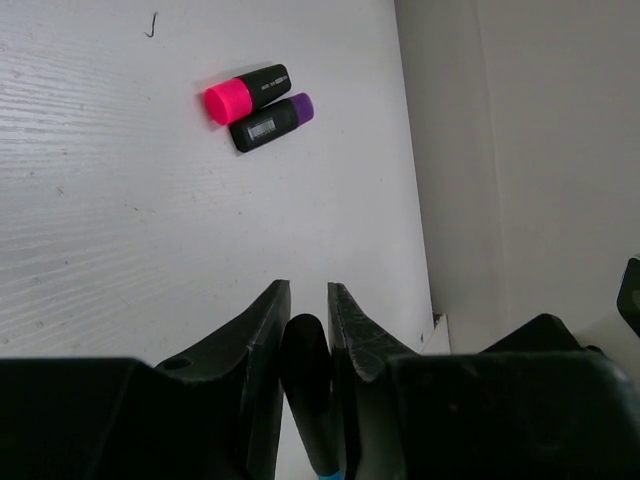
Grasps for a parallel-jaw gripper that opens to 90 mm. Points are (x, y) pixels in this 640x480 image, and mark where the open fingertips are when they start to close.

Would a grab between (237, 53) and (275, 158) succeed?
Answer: Yes

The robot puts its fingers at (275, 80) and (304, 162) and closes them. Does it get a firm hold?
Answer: No

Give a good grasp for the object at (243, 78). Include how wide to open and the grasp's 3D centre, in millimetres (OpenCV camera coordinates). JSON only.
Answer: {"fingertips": [[244, 58], [277, 151]], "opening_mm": 76, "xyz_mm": [-50, -112, 316]}

